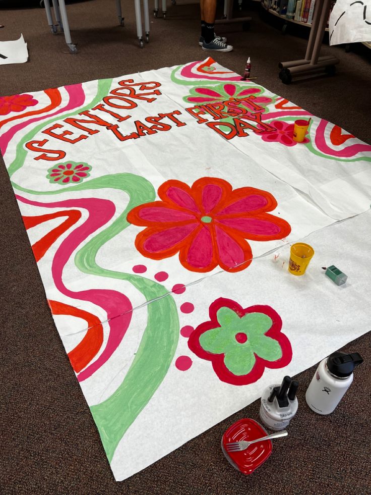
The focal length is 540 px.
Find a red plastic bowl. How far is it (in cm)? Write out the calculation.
Position in the image: (251, 451)
Opposite edges: (242, 419), (250, 474)
Size in the image = √((250 − 242)² + (474 − 419)²) = 56 px
Actual size ≈ 13.8 cm
Depth = focal length × actual size / size in the image = 540 × 13.8 / 56 = 133.1 cm
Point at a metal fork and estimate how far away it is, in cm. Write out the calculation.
Position in the image: (247, 444)
Opposite edges: (226, 449), (287, 432)
Size in the image = √((287 − 226)² + (449 − 432)²) = 63 px
Actual size ≈ 15.6 cm
Depth = focal length × actual size / size in the image = 540 × 15.6 / 63 = 133.7 cm
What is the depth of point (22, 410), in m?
1.476
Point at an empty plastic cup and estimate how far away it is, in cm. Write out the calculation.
Position in the image: (300, 258)
Opposite edges: (294, 274), (305, 243)
Size in the image = √((305 − 294)² + (274 − 243)²) = 33 px
Actual size ≈ 10.7 cm
Depth = focal length × actual size / size in the image = 540 × 10.7 / 33 = 175.1 cm
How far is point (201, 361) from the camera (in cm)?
156.5
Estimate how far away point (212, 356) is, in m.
1.576
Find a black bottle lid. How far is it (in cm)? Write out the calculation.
Position in the image: (343, 363)
Opposite edges: (327, 367), (362, 359)
Size in the image = √((362 − 327)² + (367 − 359)²) = 36 px
Actual size ≈ 8.8 cm
Depth = focal length × actual size / size in the image = 540 × 8.8 / 36 = 132.0 cm
